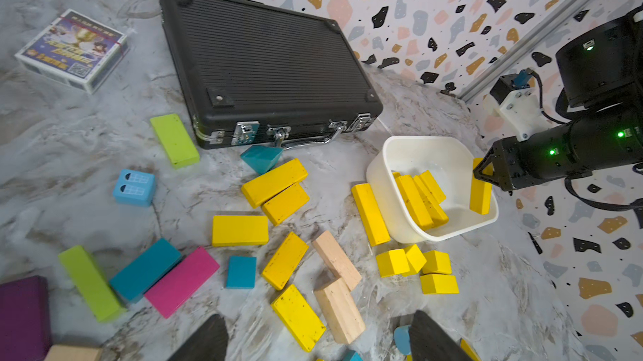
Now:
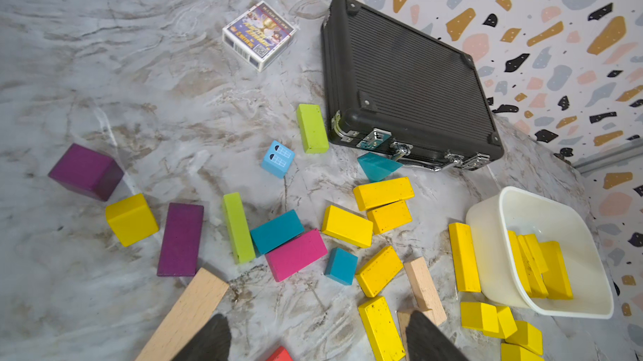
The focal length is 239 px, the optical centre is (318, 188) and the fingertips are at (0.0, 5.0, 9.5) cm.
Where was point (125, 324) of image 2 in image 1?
out of view
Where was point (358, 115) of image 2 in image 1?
[213, 114]
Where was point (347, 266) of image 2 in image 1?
[247, 270]
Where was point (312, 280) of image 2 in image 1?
[212, 299]
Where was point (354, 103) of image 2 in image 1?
[205, 102]
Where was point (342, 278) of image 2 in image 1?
[242, 285]
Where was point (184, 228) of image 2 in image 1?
[17, 310]
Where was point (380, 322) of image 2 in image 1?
[294, 309]
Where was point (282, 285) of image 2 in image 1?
[175, 319]
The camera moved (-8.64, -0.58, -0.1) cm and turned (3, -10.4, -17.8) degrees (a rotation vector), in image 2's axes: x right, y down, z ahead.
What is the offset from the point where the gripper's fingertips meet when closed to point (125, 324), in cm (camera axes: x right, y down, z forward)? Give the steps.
In image 1: out of view, so can't triangulate
Depth ≈ 18.7 cm
Right of the camera ≈ -15.2 cm
Down from the camera ≈ 9.9 cm
Offset = (right, down, depth) − fingertips = (-15.2, 9.9, 18.7) − (0.0, 5.0, 9.5) = (-15.2, 4.9, 9.2) cm
Is that point where the fingertips would close? no
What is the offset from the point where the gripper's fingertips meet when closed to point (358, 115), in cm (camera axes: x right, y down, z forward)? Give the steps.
In image 1: (213, 114)
Lens distortion: small
With the camera's turn undone = (213, 114) rotated by (-3, 10.4, 17.8) degrees = (285, 111)
Disparity in x = 285 − 358 = -73 px
Pixels from centre = 285 − 318 = -33 px
Depth = (focal length × move right − pixels from centre × move ahead) ÷ disparity = (239 × (-8.64) − (-33) × (-0.1)) ÷ (-73) = (-2064.96 − 3.3) ÷ (-73) = -2068.26 ÷ (-73) = 28.3 cm
Right of the camera ≈ 4.6 cm
Down from the camera ≈ -8.1 cm
Offset = (right, down, depth) − fingertips = (4.6, -8.1, 28.3) − (0.0, 5.0, 9.5) = (4.6, -13.1, 18.8) cm
Is that point where the fingertips would close? no
